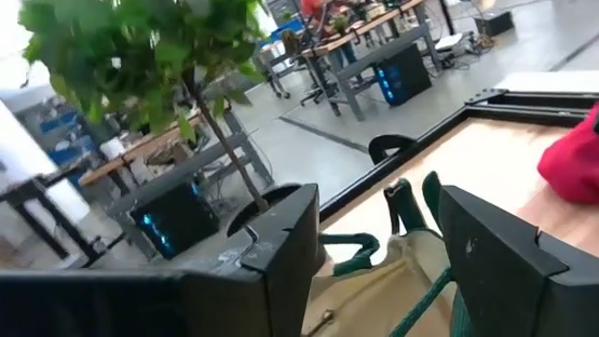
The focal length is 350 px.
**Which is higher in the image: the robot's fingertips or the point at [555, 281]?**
The robot's fingertips are higher in the image.

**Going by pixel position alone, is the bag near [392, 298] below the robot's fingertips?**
Yes.

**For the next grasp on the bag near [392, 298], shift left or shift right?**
Right.

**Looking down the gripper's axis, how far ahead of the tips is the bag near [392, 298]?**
8.9cm more.

